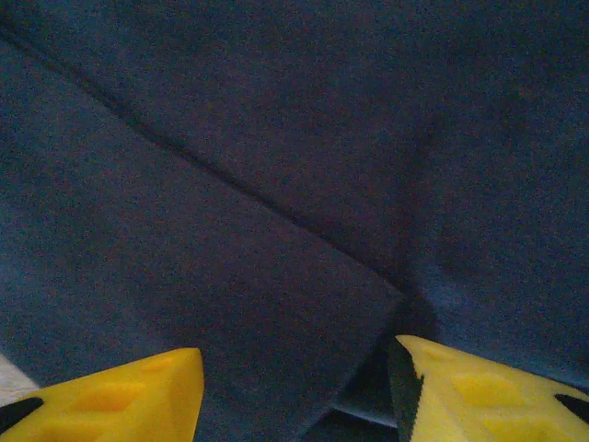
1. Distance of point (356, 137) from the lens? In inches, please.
roughly 3.9 inches
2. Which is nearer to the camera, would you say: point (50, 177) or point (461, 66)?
point (461, 66)
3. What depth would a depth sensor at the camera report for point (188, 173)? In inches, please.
roughly 4.3 inches
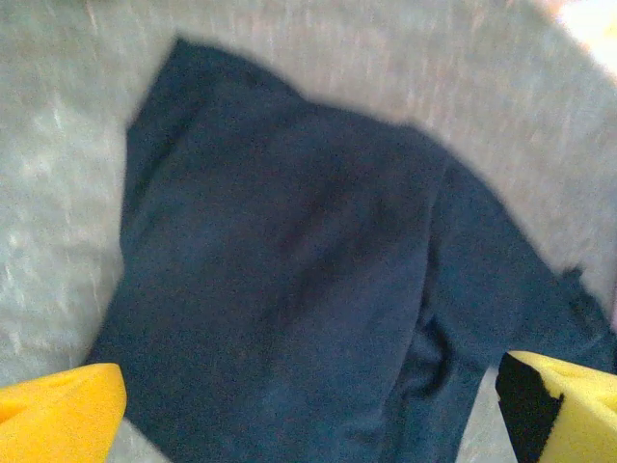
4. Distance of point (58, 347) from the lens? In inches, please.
roughly 8.6 inches
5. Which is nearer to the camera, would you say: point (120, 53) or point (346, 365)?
point (120, 53)
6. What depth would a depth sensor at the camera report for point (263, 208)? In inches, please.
roughly 10.6 inches
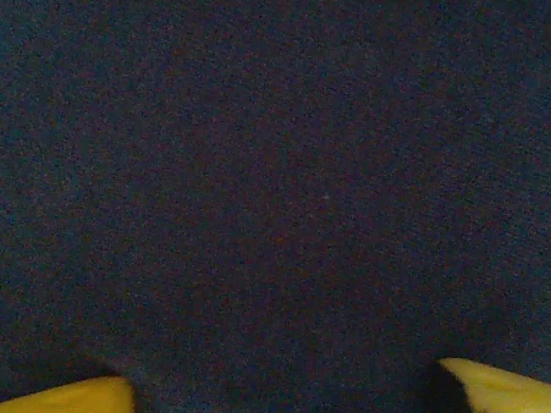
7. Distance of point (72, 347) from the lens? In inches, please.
roughly 3.5 inches
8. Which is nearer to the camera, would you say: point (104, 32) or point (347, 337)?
point (104, 32)
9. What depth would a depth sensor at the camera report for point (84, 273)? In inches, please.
roughly 3.2 inches
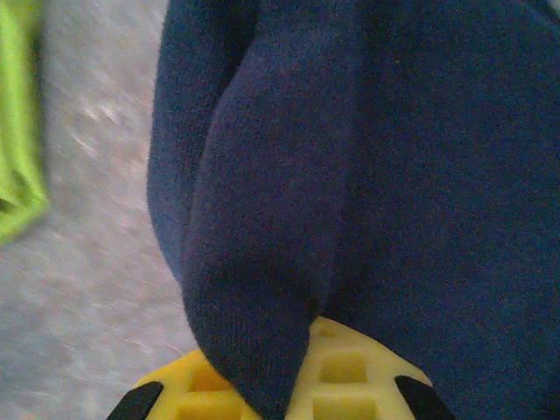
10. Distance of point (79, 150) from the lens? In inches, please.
roughly 7.4 inches
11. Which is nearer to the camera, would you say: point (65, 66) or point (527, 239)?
point (527, 239)
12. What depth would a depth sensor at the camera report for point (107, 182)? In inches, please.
roughly 7.3 inches
